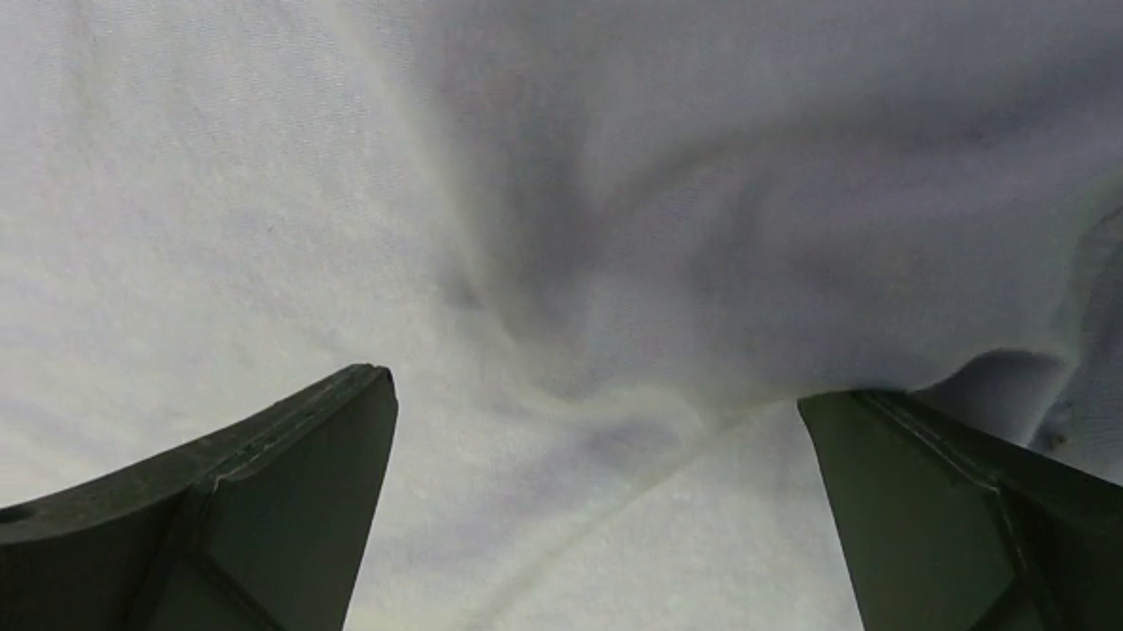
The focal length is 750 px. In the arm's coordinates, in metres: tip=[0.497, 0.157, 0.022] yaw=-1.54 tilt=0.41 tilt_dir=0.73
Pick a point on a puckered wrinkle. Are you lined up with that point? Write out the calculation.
Puckered wrinkle: at (571, 336)
Going straight down, the gripper lands at: (593, 356)
Gap right in the image: about -0.005 m
Gap up in the image: about 0.003 m
Image right, in the arm's axes = (cos(yaw), sin(yaw)) = (cos(-1.54), sin(-1.54)) = (0.031, -1.000)
Image up, in the arm's axes = (-sin(yaw), cos(yaw)) = (1.000, 0.031)
Move = gap right * image right + gap up * image up = -0.005 * (0.031, -1.000) + 0.003 * (1.000, 0.031) = (0.003, 0.005) m
Goal = tip + move = (0.497, 0.157) + (0.003, 0.005) = (0.500, 0.162) m
Distance to move = sqrt(0.003^2 + 0.005^2) = 0.006 m
Lined up (within 0.02 m)? 0.006 < 0.02, so yes
